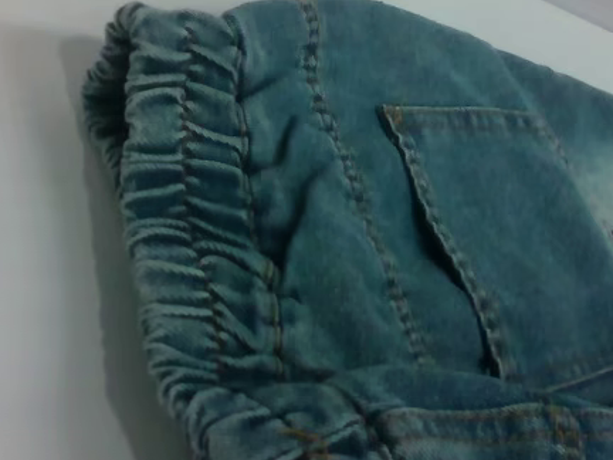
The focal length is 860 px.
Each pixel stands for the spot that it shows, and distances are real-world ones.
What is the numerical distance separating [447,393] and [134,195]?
12.0 cm

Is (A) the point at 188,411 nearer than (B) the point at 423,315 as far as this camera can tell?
Yes

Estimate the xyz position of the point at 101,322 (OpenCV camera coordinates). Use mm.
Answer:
(-61, 28, 254)

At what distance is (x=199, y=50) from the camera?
10.98 inches

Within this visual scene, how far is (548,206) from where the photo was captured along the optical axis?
0.422m

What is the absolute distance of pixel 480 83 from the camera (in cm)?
43.6

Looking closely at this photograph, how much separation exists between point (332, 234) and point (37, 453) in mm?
125

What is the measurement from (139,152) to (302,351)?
0.257 ft

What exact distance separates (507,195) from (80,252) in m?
0.216

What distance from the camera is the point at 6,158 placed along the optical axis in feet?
0.853

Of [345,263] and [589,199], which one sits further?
[589,199]

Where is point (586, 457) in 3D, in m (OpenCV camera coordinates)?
(0.097, 0.080, 0.309)

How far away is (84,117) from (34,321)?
0.074 m

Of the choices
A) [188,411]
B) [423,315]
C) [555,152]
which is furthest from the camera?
[555,152]

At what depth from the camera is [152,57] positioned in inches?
10.34

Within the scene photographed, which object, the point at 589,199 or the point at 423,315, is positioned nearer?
the point at 423,315

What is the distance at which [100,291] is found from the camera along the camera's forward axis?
0.848 feet

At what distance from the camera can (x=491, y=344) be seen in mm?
343

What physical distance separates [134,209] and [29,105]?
5.3cm

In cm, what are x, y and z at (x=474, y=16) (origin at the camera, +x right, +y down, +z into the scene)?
(9.2, -11.8, 48.8)

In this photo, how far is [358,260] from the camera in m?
0.308

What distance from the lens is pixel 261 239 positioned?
11.10 inches

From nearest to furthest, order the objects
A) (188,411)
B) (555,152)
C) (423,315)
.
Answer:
(188,411) → (423,315) → (555,152)
